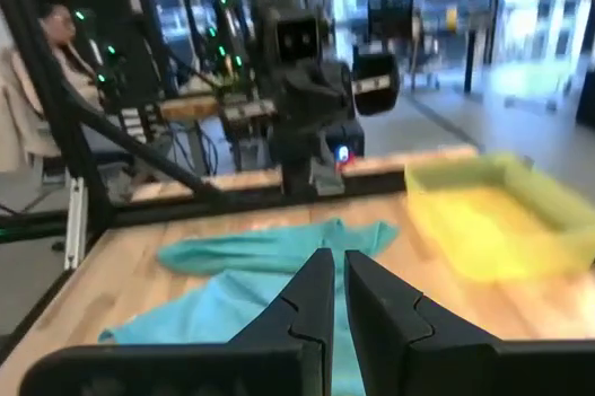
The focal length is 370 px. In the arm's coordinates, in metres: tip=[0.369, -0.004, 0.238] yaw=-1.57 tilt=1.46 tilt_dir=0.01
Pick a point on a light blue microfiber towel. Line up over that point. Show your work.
Light blue microfiber towel: pixel (252, 260)
Going straight down, the gripper lands: below the picture
Gap right in the picture ≈ -0.119 m
Gap up in the picture ≈ 0.332 m
Picture right, in the arm's axes = (cos(yaw), sin(yaw)) = (cos(-1.57), sin(-1.57)) = (0.001, -1.000)
Picture up, in the arm's axes = (-sin(yaw), cos(yaw)) = (1.000, 0.001)
Move = gap right × picture right + gap up × picture up = -0.119 × (0.001, -1.000) + 0.332 × (1.000, 0.001) = (0.332, 0.119) m
New position = tip + move = (0.369, -0.004) + (0.332, 0.119) = (0.701, 0.115) m
Distance to move = √(0.332² + 0.119²) = 0.353 m
Lined up to begin with (within 0.02 m)? 0.353 ≥ 0.02, so no
